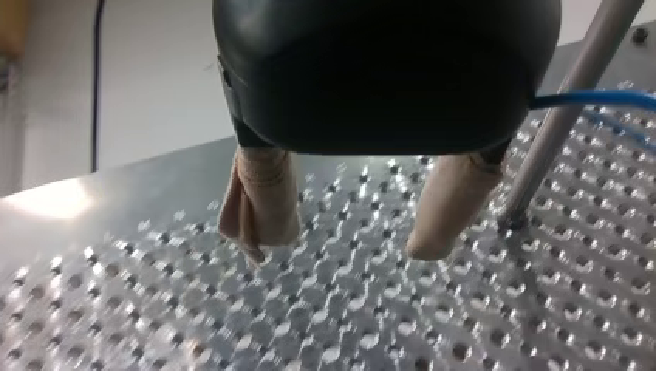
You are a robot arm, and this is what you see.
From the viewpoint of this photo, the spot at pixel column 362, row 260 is twenty-five centimetres away.
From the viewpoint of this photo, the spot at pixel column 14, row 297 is twenty-five centimetres away.
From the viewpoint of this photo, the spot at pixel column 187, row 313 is twenty-four centimetres away.
